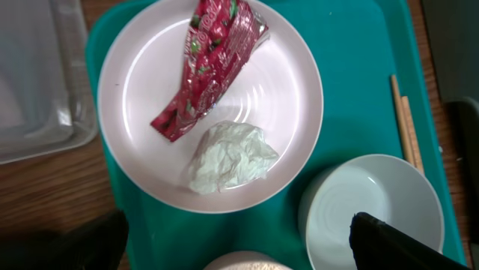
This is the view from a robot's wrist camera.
<question>What advance is still needed to bring the fingertips level with the red wrapper, in cm? A rough figure will do.</question>
<answer>13</answer>
<question>What advance is still needed to bring the fingertips level with the white plate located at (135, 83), in cm? A rough figure will do.</question>
<answer>13</answer>
<question>What advance is still needed to bring the fingertips level with the white tissue, in cm? A rough figure will do.</question>
<answer>9</answer>
<question>What advance is still needed to bring the fingertips level with the grey-blue bowl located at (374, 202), in cm? A rough figure will do.</question>
<answer>11</answer>
